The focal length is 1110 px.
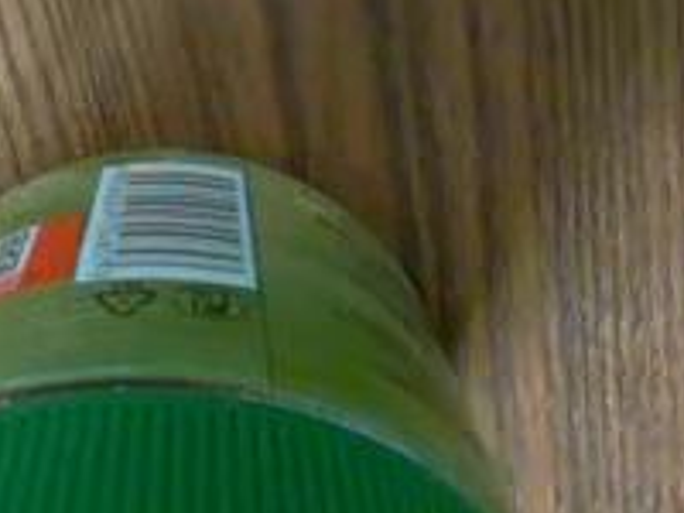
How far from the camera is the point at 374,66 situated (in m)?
0.135

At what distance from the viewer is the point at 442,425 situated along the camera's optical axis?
0.296 feet

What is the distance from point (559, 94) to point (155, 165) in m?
0.050

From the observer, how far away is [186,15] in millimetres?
129

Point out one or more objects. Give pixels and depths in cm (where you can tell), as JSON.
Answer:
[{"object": "little green jar", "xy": [165, 371], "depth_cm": 7.4}, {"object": "orange label", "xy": [1, 271]}]

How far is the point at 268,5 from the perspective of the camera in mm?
130

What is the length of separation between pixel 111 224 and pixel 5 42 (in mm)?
39

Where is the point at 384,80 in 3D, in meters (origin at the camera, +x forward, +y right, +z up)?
(0.135, 0.004, 0.021)

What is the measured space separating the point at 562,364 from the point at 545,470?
1.6 centimetres

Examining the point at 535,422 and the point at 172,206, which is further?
the point at 535,422

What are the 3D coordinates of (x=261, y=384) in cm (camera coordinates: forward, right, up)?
(7.6, -0.6, -0.9)

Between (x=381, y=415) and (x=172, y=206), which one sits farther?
(x=172, y=206)

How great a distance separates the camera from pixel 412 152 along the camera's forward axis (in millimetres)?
139

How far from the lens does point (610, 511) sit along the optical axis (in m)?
0.162

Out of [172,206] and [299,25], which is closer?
[172,206]

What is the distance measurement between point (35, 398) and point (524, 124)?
3.32 inches

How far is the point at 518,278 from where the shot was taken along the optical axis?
0.147 metres

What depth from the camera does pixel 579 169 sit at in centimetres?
14.4
